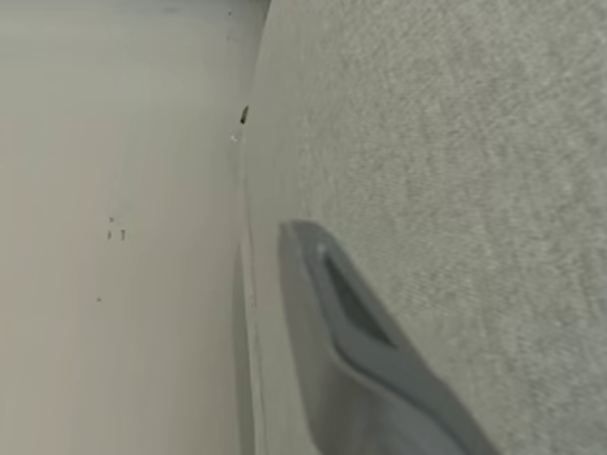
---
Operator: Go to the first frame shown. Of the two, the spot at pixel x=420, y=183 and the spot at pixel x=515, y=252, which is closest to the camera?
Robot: The spot at pixel x=515, y=252.
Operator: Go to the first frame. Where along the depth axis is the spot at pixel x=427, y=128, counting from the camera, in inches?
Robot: Approximately 6.8 inches.
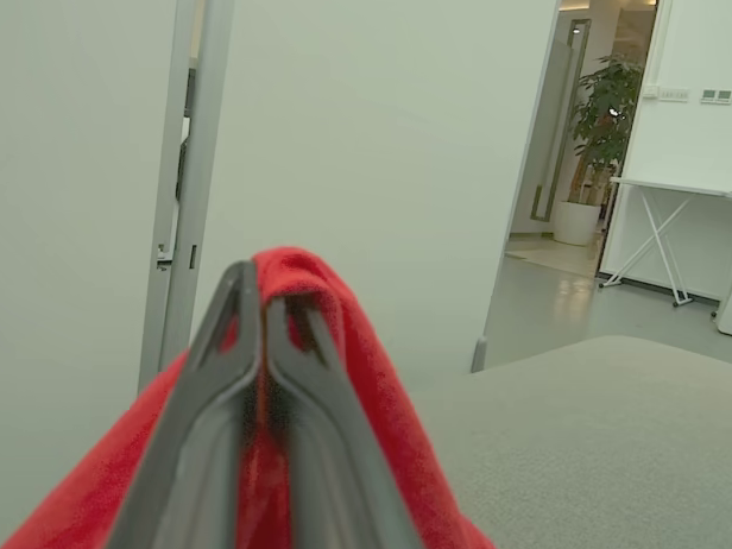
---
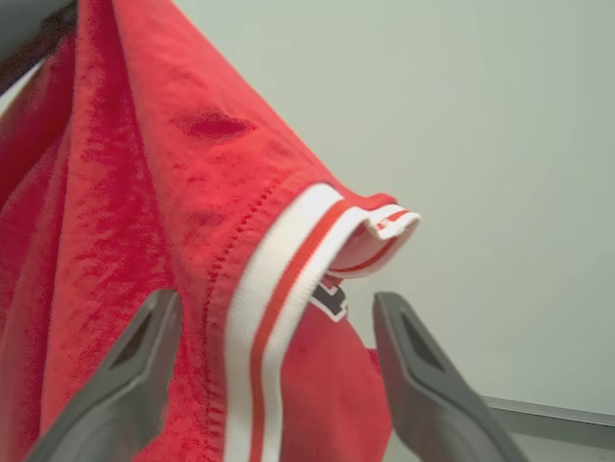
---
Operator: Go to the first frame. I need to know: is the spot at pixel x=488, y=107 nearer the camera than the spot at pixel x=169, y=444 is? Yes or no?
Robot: Yes.
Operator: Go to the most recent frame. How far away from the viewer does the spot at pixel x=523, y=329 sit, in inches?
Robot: Approximately 28.2 inches.
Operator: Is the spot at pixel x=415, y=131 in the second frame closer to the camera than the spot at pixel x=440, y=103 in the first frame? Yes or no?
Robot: No.
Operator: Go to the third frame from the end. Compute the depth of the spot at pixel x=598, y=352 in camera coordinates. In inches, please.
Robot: Approximately 5.0 inches.
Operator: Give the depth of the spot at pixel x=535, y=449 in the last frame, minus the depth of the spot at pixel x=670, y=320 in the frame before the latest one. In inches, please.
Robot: -98.9 inches.
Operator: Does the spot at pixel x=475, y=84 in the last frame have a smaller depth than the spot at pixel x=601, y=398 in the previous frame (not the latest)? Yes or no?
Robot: Yes.
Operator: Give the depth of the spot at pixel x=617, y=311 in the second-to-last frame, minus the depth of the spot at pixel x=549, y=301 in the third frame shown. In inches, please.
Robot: 100.5 inches.
